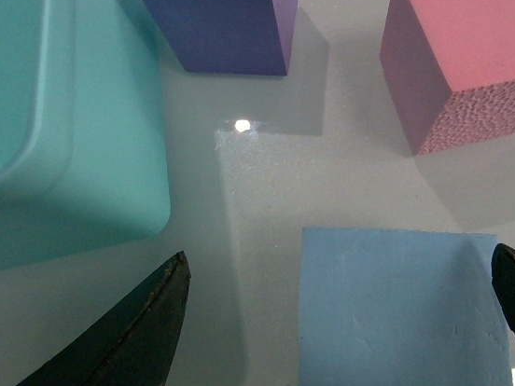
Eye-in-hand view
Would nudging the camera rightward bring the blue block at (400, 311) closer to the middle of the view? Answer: yes
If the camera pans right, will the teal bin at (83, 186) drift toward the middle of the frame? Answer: no
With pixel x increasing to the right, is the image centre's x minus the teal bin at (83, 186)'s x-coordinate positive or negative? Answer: positive
